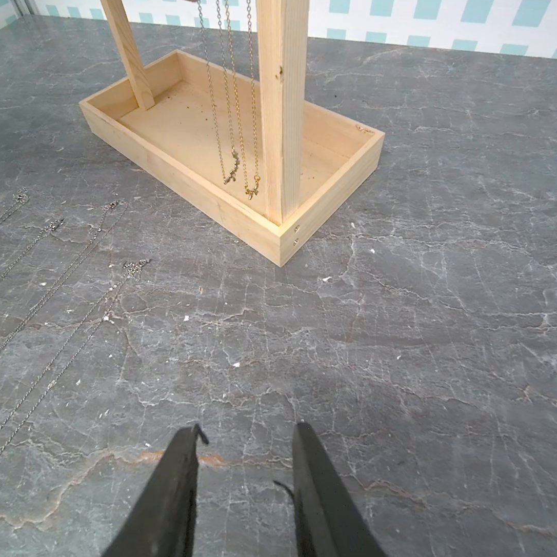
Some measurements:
Which would be closer to the fingertips, the post at 287,39 or the jewelry display stand at 150,116?
Answer:
The post.
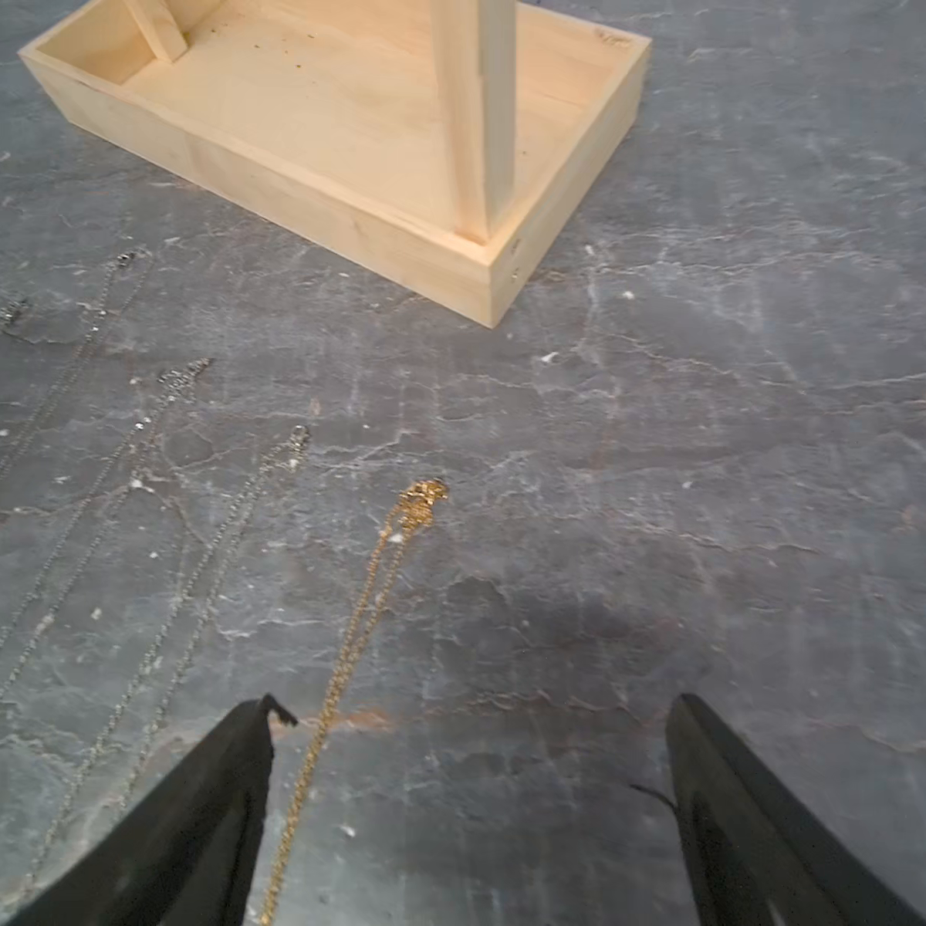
Which would be closer to the fingertips, the post at 481,126 or the jewelry display stand at 414,130?
Answer:
The post.
